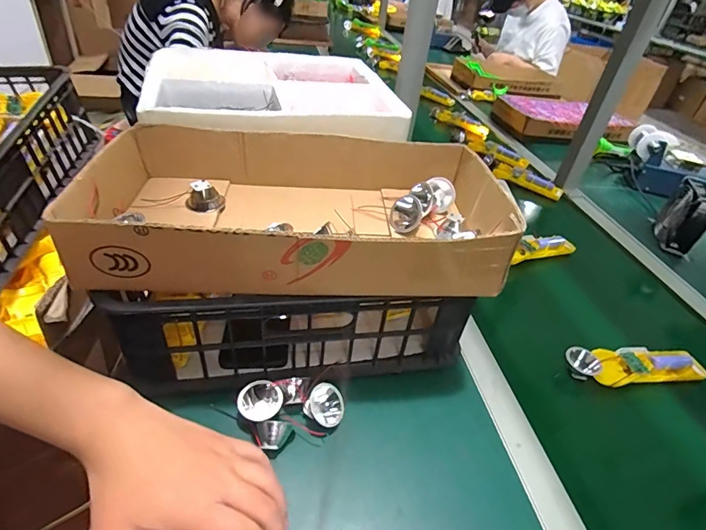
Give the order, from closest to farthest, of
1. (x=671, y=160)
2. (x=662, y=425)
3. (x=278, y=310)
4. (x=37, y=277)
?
(x=278, y=310), (x=37, y=277), (x=662, y=425), (x=671, y=160)

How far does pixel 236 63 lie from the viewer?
28.72 inches

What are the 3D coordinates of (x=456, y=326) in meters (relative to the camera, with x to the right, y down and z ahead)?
(0.122, 0.072, 0.482)

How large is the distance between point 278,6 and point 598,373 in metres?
1.323

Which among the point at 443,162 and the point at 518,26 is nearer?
the point at 443,162

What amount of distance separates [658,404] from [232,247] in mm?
934

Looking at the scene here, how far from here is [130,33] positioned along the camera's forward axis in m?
1.192

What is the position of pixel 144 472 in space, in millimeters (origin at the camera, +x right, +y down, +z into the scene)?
(-136, 136, 276)

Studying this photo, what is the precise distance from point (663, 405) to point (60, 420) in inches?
39.98

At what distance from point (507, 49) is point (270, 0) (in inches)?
43.70

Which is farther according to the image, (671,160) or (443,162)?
(671,160)

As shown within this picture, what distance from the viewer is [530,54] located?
1.696 meters

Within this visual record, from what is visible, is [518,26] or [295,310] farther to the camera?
[518,26]

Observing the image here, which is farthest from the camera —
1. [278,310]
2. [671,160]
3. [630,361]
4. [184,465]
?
[671,160]

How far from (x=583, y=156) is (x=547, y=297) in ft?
1.109

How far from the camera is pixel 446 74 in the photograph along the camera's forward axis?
1761mm

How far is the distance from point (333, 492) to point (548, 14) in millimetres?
1929

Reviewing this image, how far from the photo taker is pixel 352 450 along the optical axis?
0.435 meters

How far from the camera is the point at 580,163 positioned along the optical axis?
912 mm

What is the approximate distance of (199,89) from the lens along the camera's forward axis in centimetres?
65.2

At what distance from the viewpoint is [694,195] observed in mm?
743

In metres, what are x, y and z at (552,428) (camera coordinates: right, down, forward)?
(0.477, 0.391, 0.972)

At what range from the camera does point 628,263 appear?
0.857m
